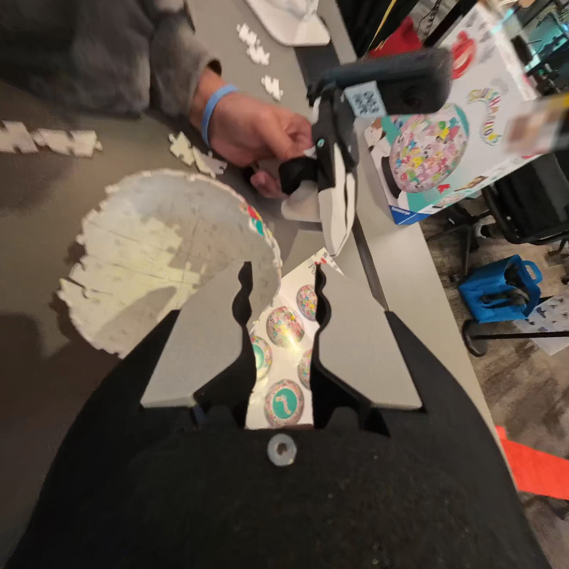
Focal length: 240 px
**checking depth order, pixel x=448, y=213 or pixel x=340, y=138 nearer the camera?**
pixel x=340, y=138

**Let me know whether pixel x=439, y=134 is farther from the camera than 20 cm. Answer yes or no.**
yes

**Is pixel x=17, y=100 out past 50 cm from the camera? Answer yes or no.**
no

**camera distance: pixel x=170, y=455 less than pixel x=518, y=172? Answer yes or no.**
yes

**What depth would a depth sensor at the camera report for pixel x=438, y=163?**
~34.7 cm

**I need the actual distance from pixel x=438, y=163 to pixel x=448, y=213, not the on-screen one.**
~163.5 cm

